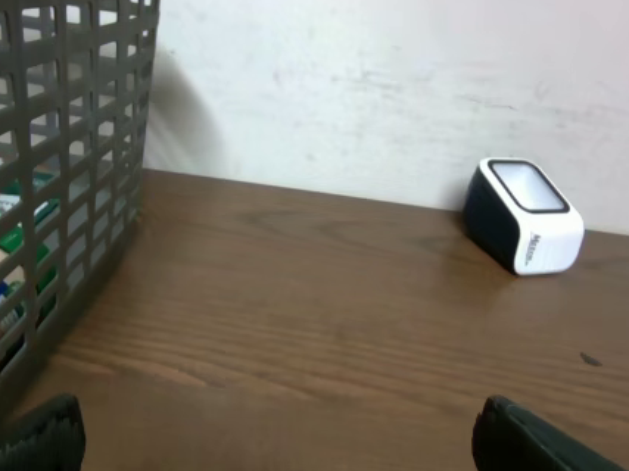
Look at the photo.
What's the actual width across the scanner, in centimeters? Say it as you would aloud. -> fourteen centimetres
